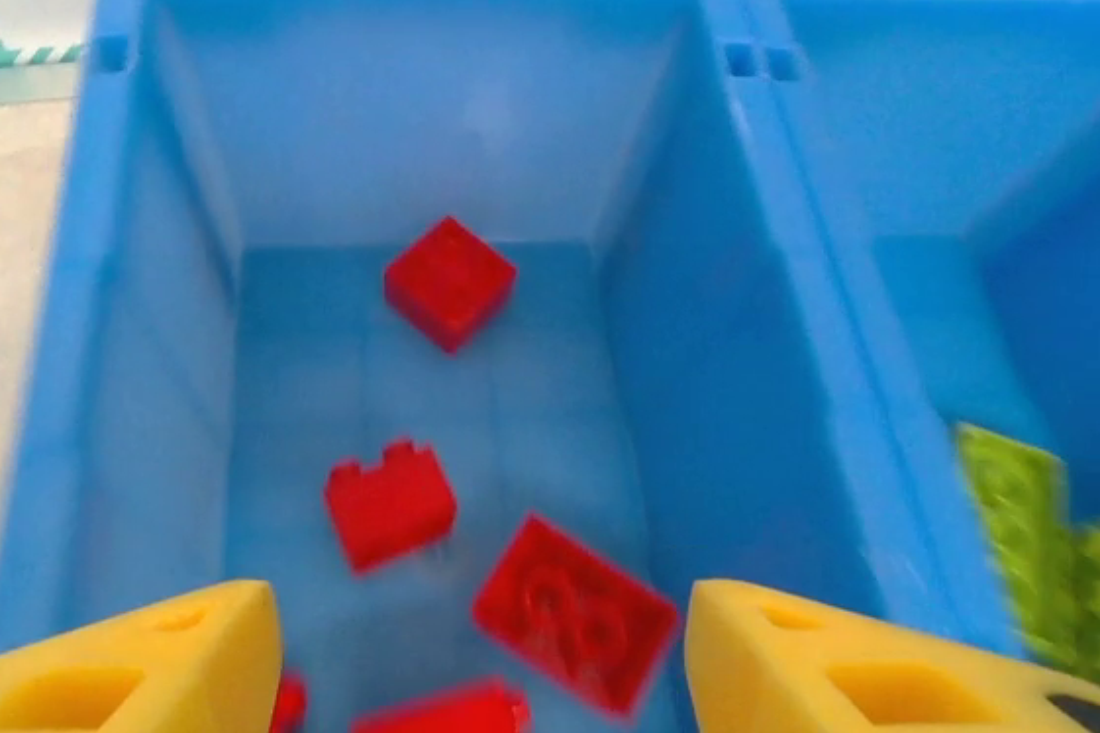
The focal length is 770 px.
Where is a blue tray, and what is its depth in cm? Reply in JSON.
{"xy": [681, 392], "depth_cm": 20.8}
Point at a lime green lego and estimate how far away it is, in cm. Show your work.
Position in the image: (1018, 481)
Endpoints: (1002, 436), (1075, 640)
Size in the image = √((1075 - 1002)² + (640 - 436)²) = 217 px
True size ≈ 6.2 cm
Depth = focal length × true size / size in the image = 770 × 6.2 / 217 = 22.0 cm
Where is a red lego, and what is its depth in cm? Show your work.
Position in the image: (451, 281)
Endpoints: (411, 320), (486, 245)
Size in the image = √((486 - 411)² + (320 - 245)²) = 106 px
True size ≈ 3.5 cm
Depth = focal length × true size / size in the image = 770 × 3.5 / 106 = 25.4 cm
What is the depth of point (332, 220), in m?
0.256
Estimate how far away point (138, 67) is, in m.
0.164
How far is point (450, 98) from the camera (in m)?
0.213
